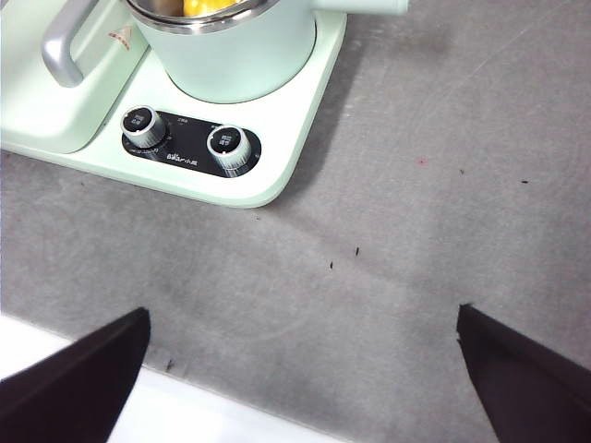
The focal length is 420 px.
[request] Compute the x-y correction (end-effector frame, no approach) needed to point the gripper at the chrome handle at (58, 37). Answer in inches. Roughly is fine.
[reply] 8 left and 3 up
[request] fingertips to the chrome handle at (58, 37), forward component along the gripper's pointing direction only in inches? Roughly is fine.
[reply] 11
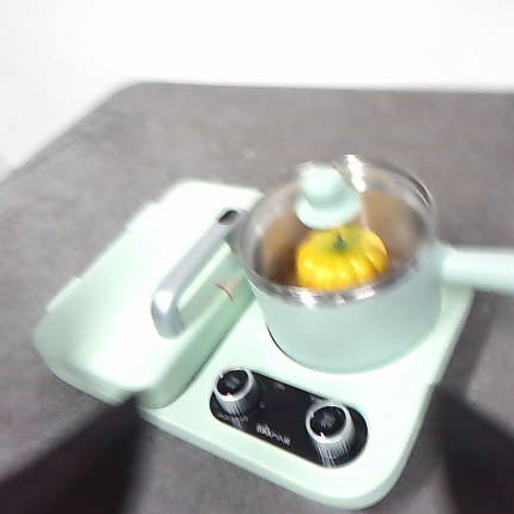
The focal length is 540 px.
[request] fingertips to the chrome handle at (165, 312), forward component along the gripper's pointing direction only in inches? Roughly is fine.
[reply] 12
